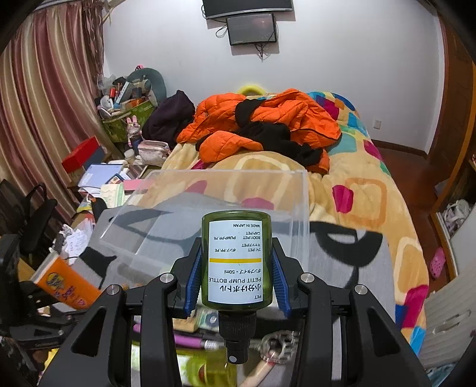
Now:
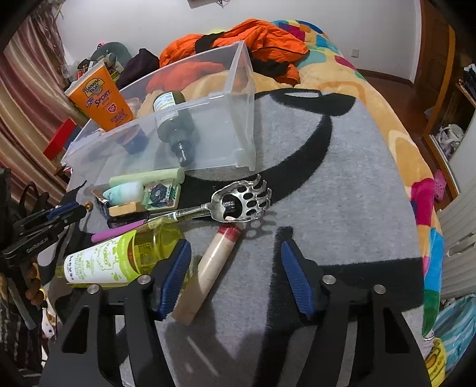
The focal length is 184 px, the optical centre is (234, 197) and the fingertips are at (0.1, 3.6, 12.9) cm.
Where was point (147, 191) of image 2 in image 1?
[202, 313]
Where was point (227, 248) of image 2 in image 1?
[266, 370]
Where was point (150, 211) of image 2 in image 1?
[202, 329]
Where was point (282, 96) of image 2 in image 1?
[326, 239]
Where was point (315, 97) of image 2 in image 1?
[351, 243]
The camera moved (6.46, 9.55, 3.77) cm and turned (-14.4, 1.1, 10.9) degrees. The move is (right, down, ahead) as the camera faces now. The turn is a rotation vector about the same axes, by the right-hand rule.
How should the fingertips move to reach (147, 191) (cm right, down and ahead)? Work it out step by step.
Same point in image 1: (202, 313)
Lens distortion: too large to triangulate
Depth ≈ 16.5 cm
Right of the camera ≈ -8.4 cm
Down from the camera ≈ -0.6 cm
Offset = (right, down, depth) - fingertips = (-8.4, -0.6, 16.5) - (0.1, 3.6, 12.9) = (-8.5, -4.2, 3.6) cm
Between the fingers? no
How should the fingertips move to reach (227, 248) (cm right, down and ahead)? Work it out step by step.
Same point in image 1: (266, 370)
Lens distortion: too large to triangulate
Depth ≈ 12.2 cm
Right of the camera = (x - centre x) × depth / focal length = (227 - 234) × 12.2 / 184 = -0.5 cm
Down from the camera = (y - centre y) × depth / focal length = (248 - 197) × 12.2 / 184 = 3.4 cm
Offset = (right, down, depth) - fingertips = (-0.5, 3.4, 12.2) - (0.1, 3.6, 12.9) = (-0.6, -0.2, -0.7) cm
Between the fingers? yes
